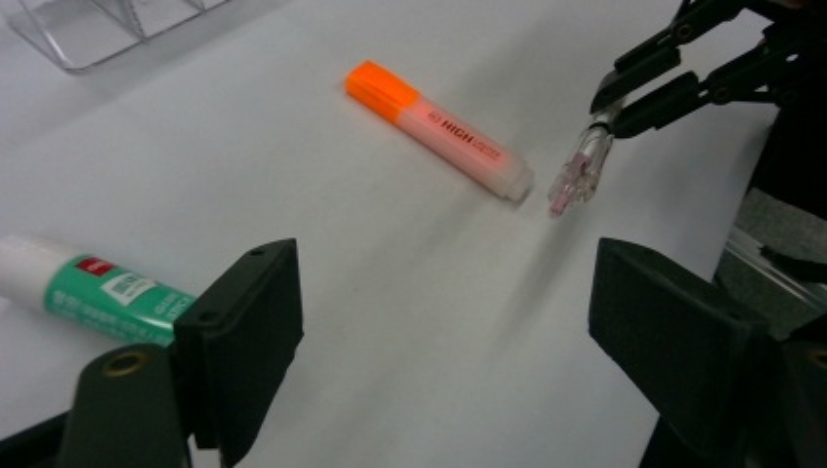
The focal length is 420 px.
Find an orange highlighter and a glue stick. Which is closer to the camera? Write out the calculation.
Orange highlighter: at (467, 149), depth ~ 23.2 cm
Glue stick: at (59, 279), depth ~ 15.2 cm
Comparison: 15.2 < 23.2
Closer: glue stick
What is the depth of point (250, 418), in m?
0.073
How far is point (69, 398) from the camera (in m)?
0.155
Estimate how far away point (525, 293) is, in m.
0.212
